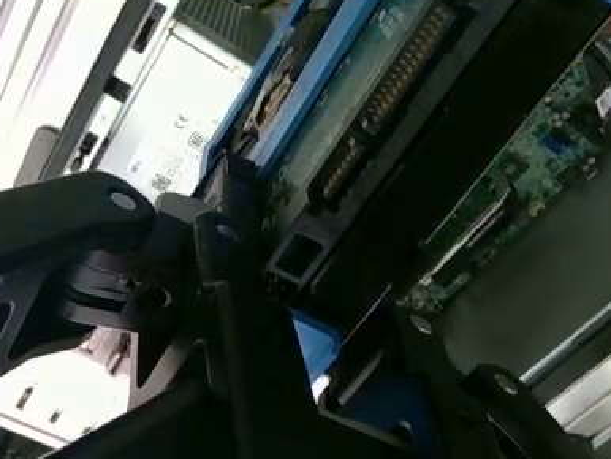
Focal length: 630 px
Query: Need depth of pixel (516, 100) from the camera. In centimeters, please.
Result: 11.0 centimeters
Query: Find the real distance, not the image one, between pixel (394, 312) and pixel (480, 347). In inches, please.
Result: 15.8 inches
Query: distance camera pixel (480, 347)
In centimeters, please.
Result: 50.4 centimeters
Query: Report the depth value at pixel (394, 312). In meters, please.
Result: 0.129 meters
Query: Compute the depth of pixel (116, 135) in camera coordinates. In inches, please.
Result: 13.4 inches
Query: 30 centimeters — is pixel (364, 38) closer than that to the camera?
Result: Yes
